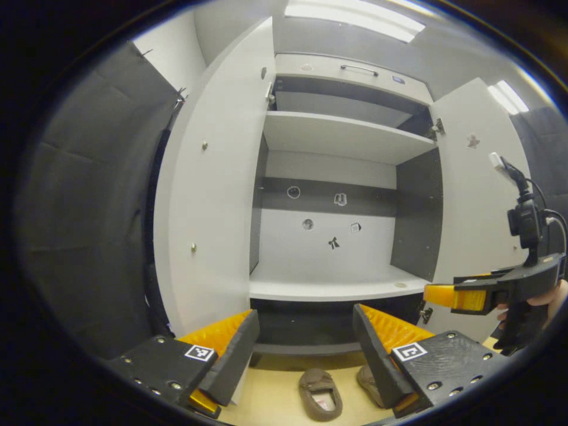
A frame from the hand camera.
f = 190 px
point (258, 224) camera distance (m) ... 0.546
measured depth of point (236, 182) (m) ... 0.265
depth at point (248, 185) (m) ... 0.330
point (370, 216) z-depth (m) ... 0.582
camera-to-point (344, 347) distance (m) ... 0.343
